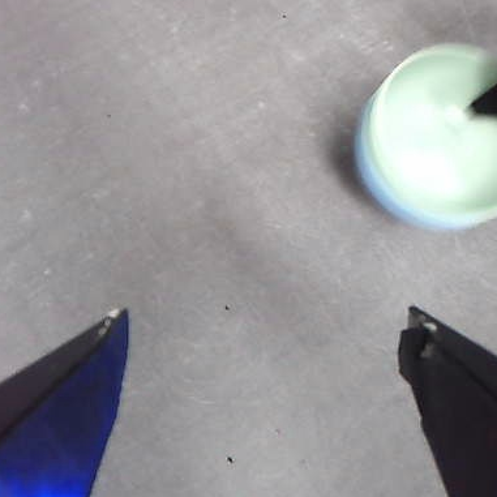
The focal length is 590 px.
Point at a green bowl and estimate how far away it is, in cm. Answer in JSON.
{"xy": [444, 166], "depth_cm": 51.0}
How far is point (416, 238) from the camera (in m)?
0.551
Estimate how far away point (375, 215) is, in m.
0.561
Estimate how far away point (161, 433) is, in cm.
47.6
